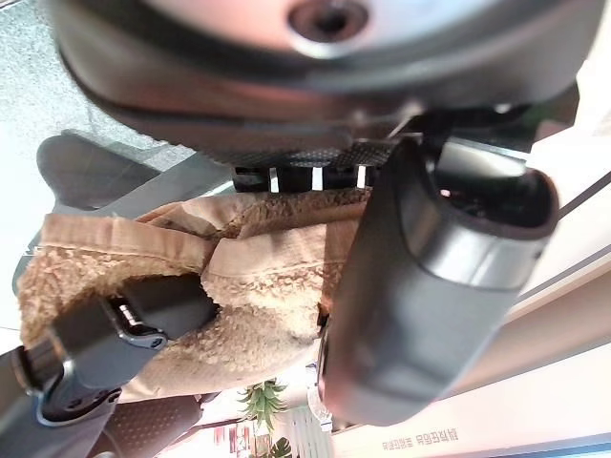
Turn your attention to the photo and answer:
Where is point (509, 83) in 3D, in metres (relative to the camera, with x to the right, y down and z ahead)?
(0.032, -0.027, 0.049)

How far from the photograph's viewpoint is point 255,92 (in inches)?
1.94

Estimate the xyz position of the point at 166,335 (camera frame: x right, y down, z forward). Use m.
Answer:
(-0.056, 0.034, 0.106)

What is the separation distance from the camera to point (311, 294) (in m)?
0.099

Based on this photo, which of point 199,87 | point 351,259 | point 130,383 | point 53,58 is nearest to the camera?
point 199,87

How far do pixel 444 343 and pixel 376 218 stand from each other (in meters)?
0.032

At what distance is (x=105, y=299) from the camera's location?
103 millimetres

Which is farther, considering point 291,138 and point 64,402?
point 64,402

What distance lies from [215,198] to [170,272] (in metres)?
0.033

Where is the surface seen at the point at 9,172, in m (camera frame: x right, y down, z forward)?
(-0.644, -0.146, 0.590)

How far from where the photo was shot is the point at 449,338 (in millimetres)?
65

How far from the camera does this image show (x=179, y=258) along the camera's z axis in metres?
0.108

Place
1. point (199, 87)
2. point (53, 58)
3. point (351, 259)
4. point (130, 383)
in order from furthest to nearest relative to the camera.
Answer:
point (53, 58)
point (130, 383)
point (351, 259)
point (199, 87)

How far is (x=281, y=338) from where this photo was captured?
0.112 meters

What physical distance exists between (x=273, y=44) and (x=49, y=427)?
13.5 cm

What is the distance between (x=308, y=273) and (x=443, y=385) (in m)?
0.049

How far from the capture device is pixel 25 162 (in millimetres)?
586

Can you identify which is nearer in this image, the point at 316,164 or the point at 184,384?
the point at 316,164

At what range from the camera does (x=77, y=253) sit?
10.3cm

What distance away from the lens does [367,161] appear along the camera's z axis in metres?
0.085

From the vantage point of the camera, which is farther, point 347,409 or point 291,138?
point 347,409

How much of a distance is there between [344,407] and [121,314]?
0.083 m
